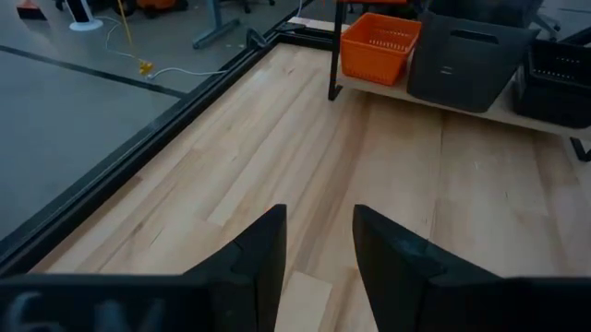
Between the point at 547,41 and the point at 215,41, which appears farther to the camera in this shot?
the point at 215,41

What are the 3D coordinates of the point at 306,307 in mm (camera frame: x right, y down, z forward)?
(8, 133, 286)

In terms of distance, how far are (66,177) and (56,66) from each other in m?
1.521

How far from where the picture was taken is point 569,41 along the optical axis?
1.706 feet

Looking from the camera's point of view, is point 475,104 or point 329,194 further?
point 475,104

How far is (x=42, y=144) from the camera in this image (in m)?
1.849

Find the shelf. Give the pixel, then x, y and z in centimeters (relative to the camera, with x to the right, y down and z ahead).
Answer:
(503, 113), at (31.7, -8.5, 45.5)

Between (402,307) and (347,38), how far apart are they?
0.496 meters

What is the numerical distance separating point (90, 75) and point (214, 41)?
1147 millimetres

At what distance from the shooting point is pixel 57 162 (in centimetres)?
174.0

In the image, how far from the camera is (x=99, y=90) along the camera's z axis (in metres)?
2.311

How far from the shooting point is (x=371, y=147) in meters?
0.458

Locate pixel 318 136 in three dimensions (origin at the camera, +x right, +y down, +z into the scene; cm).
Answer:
(3.3, -5.2, 47.4)

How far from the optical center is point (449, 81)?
439 mm

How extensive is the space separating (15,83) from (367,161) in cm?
309.2

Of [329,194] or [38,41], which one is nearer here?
[329,194]

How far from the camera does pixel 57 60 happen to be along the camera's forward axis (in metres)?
2.639

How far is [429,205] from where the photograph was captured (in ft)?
1.246
